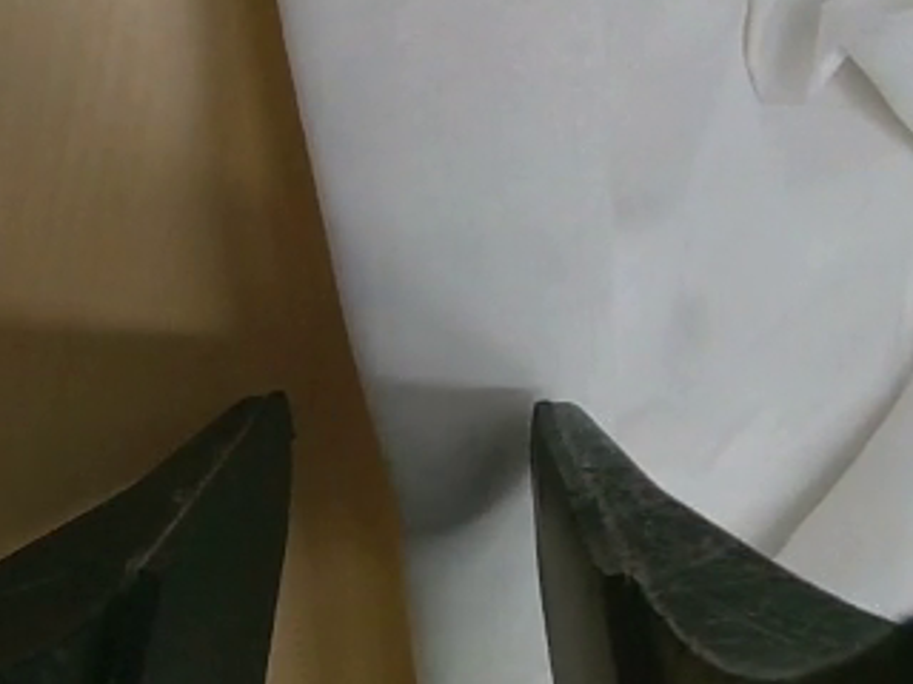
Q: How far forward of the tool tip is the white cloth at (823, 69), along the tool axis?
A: 4.8 centimeters
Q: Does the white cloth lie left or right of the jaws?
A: Right
